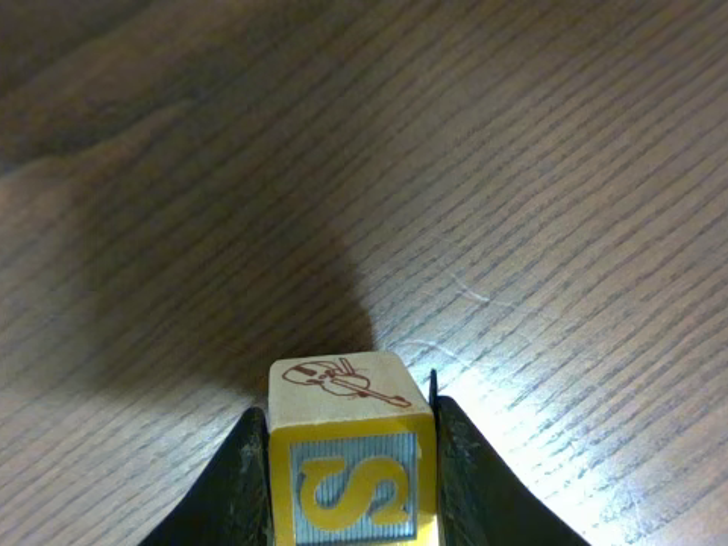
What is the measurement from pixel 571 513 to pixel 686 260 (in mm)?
76

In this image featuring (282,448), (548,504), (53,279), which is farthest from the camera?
(548,504)

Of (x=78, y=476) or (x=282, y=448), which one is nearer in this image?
(x=282, y=448)

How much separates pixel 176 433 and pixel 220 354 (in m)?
0.023

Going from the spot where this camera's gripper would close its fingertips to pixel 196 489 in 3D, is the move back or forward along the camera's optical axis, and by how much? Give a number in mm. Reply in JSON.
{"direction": "back", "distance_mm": 29}

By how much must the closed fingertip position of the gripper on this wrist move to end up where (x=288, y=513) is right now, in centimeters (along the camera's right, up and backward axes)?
(-0.8, -0.7, 1.2)

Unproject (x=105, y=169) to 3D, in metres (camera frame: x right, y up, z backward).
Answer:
(-0.062, 0.025, -0.114)

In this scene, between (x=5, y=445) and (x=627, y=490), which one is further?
(x=627, y=490)

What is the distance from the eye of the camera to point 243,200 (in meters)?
0.119

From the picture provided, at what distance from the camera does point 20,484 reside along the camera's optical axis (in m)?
0.119

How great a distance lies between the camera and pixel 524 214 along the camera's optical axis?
12.8 centimetres

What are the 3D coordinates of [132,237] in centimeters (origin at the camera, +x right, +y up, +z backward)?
(-5.6, 0.9, -11.7)

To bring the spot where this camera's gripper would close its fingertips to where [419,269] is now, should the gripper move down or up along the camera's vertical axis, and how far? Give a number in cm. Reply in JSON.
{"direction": "up", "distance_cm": 3.5}

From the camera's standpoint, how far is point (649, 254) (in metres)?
0.133

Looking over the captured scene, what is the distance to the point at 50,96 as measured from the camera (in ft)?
0.364

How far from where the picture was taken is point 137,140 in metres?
0.114

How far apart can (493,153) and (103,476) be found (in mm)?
129

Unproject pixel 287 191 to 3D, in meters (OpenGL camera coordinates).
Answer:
(-0.019, 0.020, -0.120)

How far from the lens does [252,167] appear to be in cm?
11.8

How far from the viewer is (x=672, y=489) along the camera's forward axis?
0.141 metres

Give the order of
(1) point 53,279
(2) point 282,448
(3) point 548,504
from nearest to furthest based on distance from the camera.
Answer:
(2) point 282,448 < (1) point 53,279 < (3) point 548,504

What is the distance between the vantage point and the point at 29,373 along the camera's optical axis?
11.7 cm

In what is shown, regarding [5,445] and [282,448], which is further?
[5,445]

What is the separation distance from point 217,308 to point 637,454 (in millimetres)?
121

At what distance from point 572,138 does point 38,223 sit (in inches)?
5.26

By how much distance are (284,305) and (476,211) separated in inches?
2.13

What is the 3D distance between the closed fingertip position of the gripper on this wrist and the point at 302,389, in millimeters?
14
